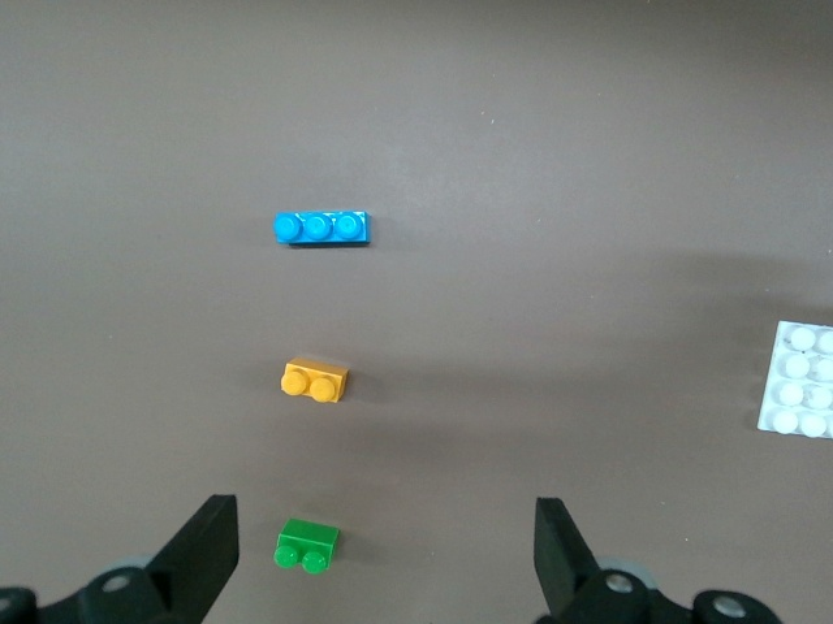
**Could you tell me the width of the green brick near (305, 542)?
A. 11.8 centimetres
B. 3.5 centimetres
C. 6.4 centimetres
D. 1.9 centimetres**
C.

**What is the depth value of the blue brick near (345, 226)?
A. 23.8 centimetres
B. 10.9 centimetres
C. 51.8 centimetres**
C.

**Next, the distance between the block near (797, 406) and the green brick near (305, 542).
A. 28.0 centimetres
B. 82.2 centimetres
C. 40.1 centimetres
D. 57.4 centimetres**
D.

